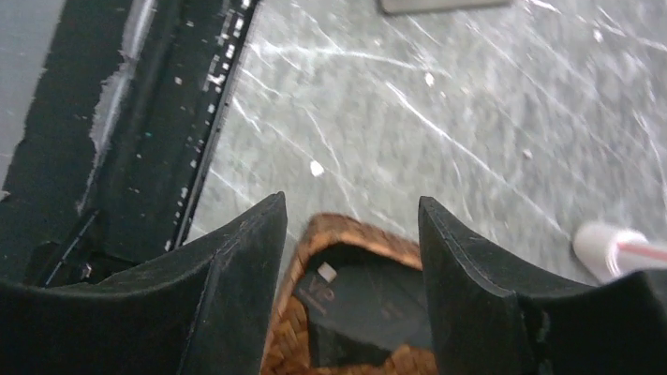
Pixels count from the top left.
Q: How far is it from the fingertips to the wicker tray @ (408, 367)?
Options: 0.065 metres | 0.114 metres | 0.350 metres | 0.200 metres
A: 0.200 metres
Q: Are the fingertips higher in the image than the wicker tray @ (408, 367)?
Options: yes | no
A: yes
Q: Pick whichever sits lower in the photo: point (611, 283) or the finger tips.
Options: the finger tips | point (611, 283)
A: point (611, 283)
